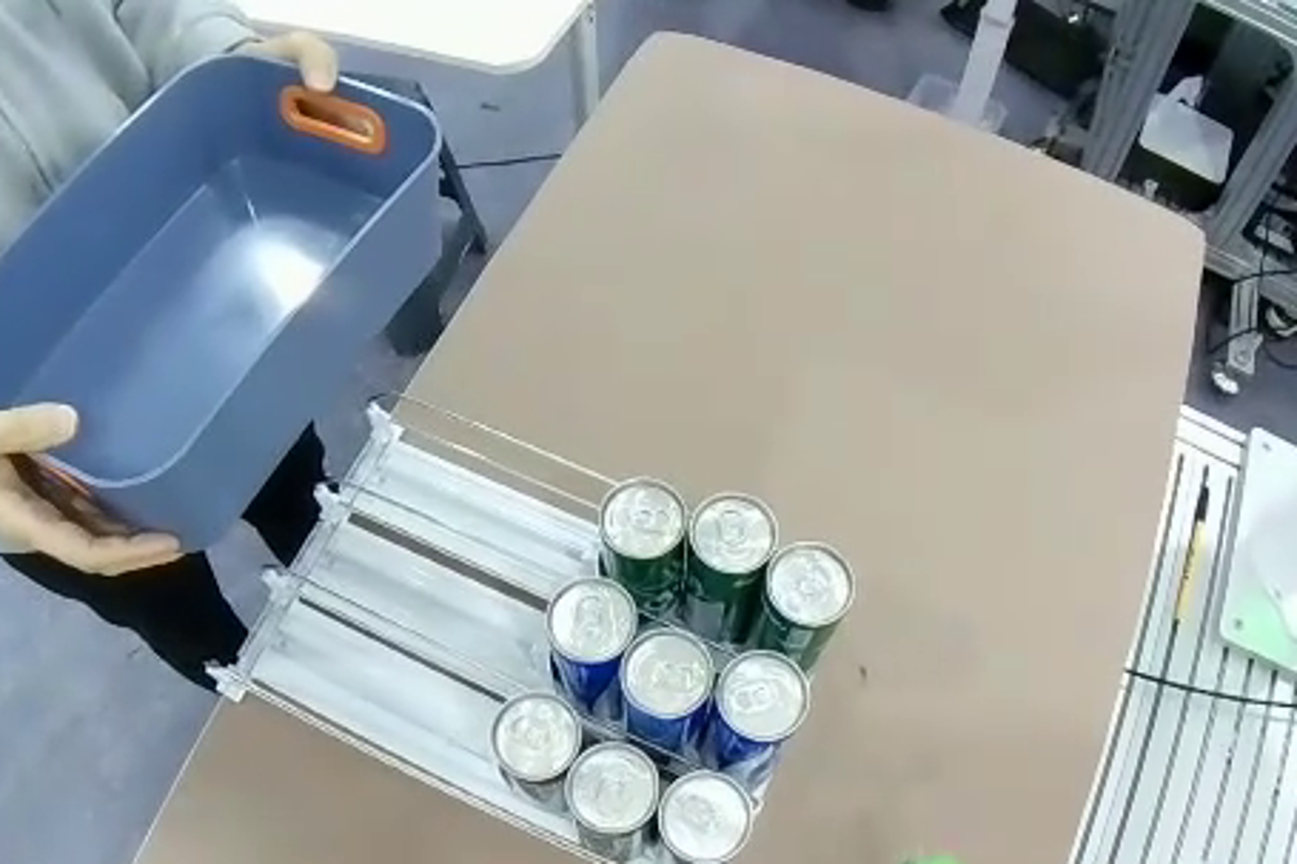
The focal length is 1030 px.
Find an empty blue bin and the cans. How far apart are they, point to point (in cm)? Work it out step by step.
Empty blue bin: at (175, 303), depth ≈ 57.9 cm
Cans: at (677, 688), depth ≈ 55.6 cm
Offset in the image plane ≈ 38.2 cm
Depth offset = 57.9 − 55.6 = 2.3 cm
Total distance = √(offset in the image plane² + depth offset²) = √(38.2² + 2.3²) = 38.3 cm
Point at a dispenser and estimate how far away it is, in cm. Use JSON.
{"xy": [406, 603], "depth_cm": 72.2}
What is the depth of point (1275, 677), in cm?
83.3
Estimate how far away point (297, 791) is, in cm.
67.7
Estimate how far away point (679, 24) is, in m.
2.218
